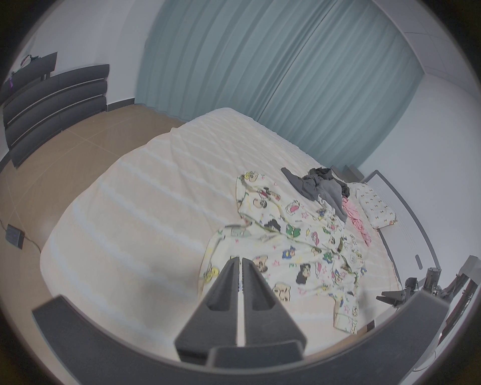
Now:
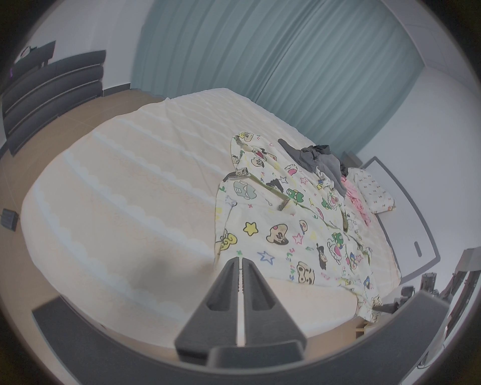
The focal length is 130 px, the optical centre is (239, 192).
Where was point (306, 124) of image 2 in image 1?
[308, 141]
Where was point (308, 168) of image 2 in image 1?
[309, 197]
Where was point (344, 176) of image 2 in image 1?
[346, 197]
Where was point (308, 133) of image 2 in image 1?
[310, 150]
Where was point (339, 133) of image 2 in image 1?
[340, 148]
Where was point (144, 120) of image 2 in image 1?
[151, 165]
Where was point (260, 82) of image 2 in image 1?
[263, 99]
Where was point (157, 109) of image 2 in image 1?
[162, 148]
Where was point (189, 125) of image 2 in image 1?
[195, 167]
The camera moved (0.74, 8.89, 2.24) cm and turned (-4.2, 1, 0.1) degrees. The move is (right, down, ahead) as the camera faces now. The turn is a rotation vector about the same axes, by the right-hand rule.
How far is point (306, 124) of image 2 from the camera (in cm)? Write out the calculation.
Same point in image 1: (308, 141)
Lens distortion: too large to triangulate
Depth ≈ 139.8 cm
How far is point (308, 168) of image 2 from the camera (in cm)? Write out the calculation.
Same point in image 1: (309, 197)
Lens distortion: too large to triangulate
Depth ≈ 51.8 cm
